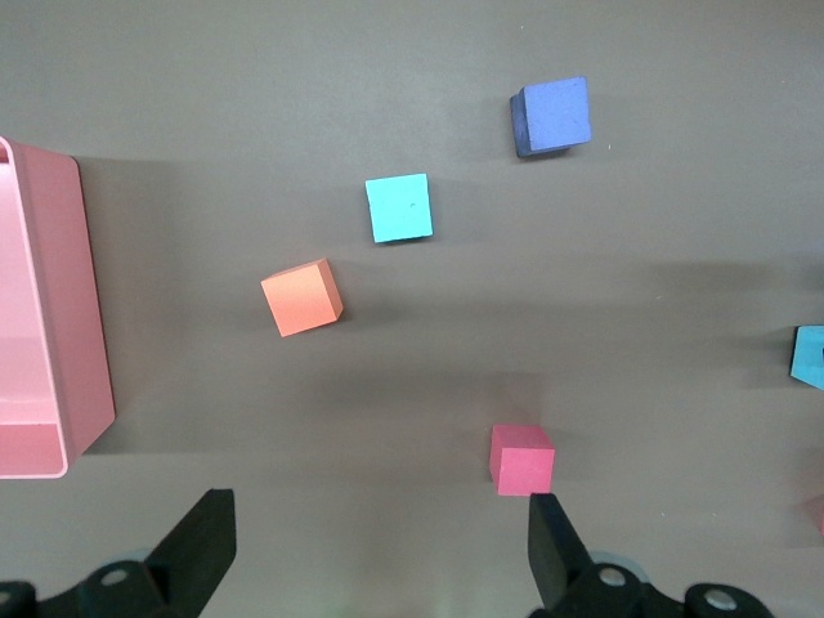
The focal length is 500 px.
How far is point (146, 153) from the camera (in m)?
0.520
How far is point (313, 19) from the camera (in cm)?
49.5
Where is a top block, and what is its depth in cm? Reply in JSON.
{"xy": [550, 112], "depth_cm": 46.2}
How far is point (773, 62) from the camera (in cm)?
51.3
